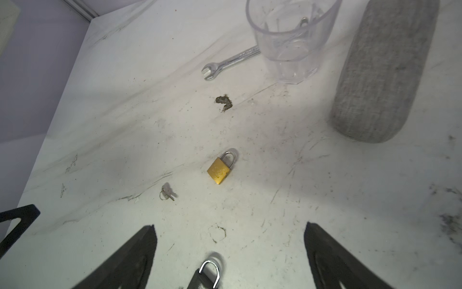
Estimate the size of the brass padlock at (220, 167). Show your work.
Physical span ≈ 4.3 cm
Edge pixels: (212, 178), (233, 152)
Span in pixels = √((233 - 212)² + (178 - 152)²) = 33 px
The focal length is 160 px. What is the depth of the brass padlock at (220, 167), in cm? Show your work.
Distance from the camera = focal length × physical span / span in pixels = 160 × 4.3 / 33 = 20.8 cm
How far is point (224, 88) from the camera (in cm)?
25.4
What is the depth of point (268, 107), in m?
0.22
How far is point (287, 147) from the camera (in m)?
0.20
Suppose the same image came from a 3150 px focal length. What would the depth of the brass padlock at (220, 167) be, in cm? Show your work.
Distance from the camera = focal length × physical span / span in pixels = 3150 × 4.3 / 33 = 410.5 cm
